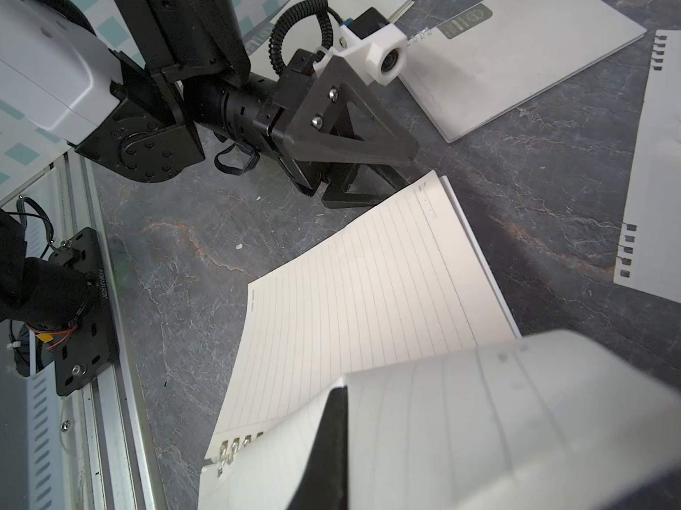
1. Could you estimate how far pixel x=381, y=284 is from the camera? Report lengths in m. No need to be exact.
Looks like 0.25 m.
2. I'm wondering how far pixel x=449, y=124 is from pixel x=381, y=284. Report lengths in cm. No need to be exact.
About 19 cm apart.
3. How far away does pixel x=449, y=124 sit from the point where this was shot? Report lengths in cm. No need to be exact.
Approximately 32 cm.
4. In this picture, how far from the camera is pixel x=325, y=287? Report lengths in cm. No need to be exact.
Roughly 28 cm.
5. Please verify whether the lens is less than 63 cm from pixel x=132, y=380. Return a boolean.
true
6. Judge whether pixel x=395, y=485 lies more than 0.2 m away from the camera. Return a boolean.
false
